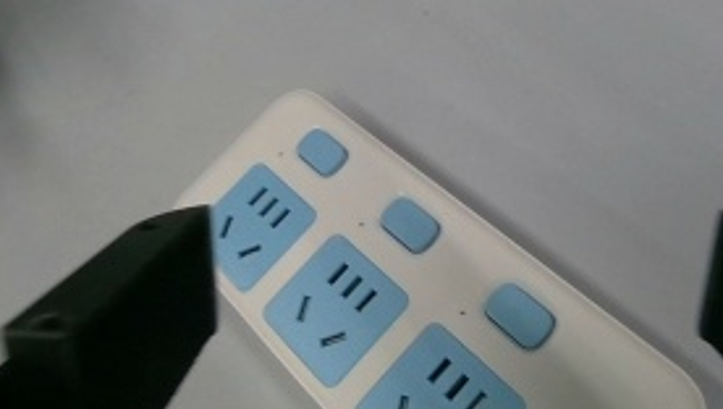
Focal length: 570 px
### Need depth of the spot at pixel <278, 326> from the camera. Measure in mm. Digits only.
172

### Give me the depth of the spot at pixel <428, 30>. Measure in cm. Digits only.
23.6

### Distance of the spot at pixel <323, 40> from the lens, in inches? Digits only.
10.0

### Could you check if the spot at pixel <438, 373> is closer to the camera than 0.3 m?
yes

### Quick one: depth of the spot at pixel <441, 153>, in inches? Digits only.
8.3

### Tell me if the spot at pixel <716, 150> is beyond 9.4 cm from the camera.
yes

